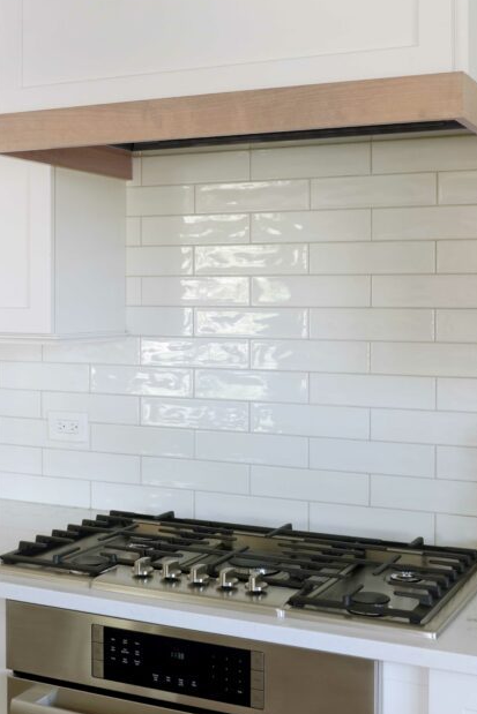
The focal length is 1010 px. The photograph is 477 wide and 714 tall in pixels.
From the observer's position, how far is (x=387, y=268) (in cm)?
232

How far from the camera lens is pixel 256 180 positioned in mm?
2447

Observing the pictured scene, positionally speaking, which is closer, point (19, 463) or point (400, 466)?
point (400, 466)

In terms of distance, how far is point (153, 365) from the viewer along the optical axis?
2.63 m

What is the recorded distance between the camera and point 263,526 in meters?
2.50

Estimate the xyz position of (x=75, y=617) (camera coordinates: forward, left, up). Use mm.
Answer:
(2028, 322, -515)

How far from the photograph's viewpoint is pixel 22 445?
284 cm

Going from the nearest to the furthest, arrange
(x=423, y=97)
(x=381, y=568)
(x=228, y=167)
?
1. (x=423, y=97)
2. (x=381, y=568)
3. (x=228, y=167)

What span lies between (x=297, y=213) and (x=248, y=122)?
0.56 meters

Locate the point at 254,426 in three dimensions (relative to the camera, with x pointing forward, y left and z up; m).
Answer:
(2.50, -0.04, -0.17)

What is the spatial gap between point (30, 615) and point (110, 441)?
69 centimetres

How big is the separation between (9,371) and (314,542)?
105cm

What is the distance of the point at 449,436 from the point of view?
228cm

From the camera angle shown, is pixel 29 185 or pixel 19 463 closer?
pixel 29 185

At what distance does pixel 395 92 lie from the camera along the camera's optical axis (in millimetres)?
1734

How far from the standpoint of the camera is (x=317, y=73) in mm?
1828

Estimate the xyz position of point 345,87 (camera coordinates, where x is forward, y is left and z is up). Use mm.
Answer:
(1774, -192, 483)

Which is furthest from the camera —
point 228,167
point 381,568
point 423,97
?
point 228,167

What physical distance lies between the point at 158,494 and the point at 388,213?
942mm

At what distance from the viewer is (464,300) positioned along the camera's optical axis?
224 centimetres

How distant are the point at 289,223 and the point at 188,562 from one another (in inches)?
32.9

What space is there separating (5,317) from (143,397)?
43 cm

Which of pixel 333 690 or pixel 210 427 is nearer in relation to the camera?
pixel 333 690
